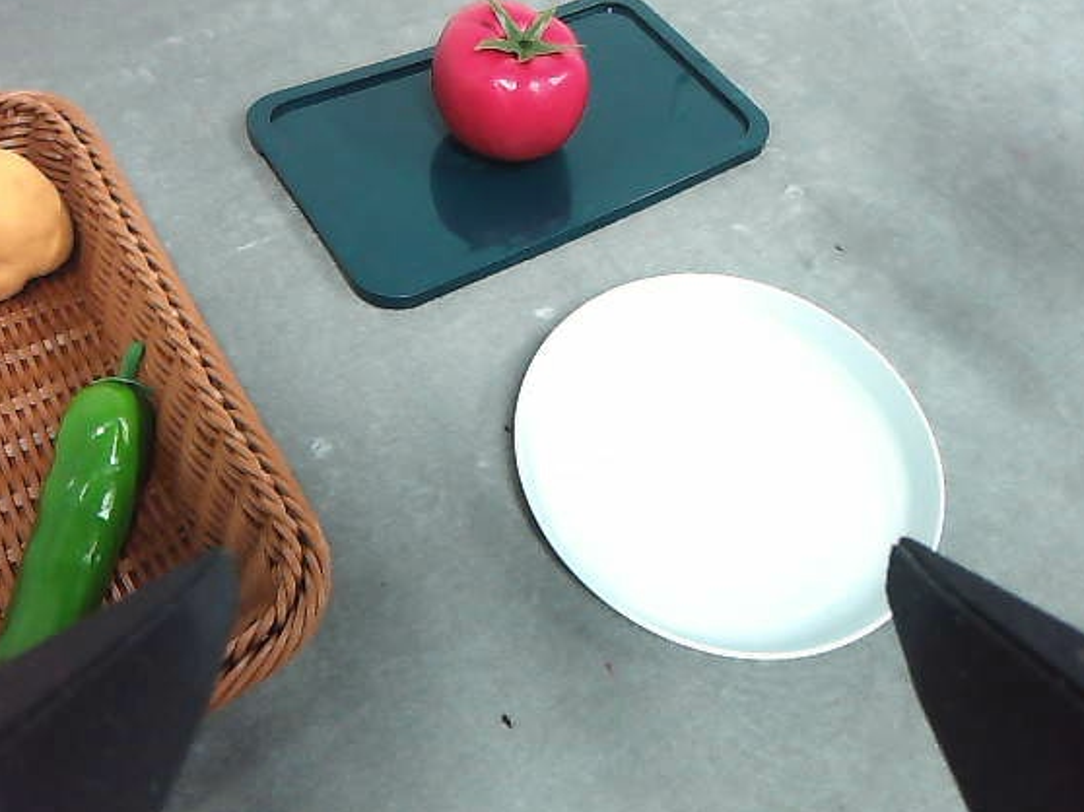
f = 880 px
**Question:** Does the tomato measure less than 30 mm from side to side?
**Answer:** No

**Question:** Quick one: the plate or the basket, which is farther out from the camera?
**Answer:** The plate

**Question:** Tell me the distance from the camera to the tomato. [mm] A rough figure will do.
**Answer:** 436 mm

